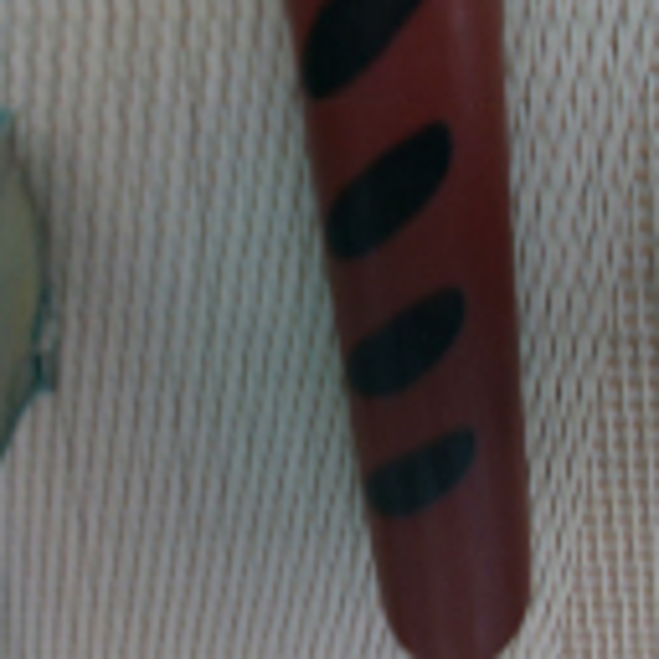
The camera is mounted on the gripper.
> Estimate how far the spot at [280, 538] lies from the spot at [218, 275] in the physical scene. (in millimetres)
34 millimetres
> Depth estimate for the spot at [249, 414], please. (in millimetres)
Roughly 92 millimetres from the viewpoint.
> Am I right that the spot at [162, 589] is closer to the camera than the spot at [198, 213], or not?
nope
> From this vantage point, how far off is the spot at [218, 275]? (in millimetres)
Roughly 85 millimetres.
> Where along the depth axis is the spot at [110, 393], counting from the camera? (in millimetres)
It's roughly 90 millimetres from the lens.
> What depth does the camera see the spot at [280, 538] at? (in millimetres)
Approximately 99 millimetres.
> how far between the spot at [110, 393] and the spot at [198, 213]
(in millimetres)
That's roughly 25 millimetres.
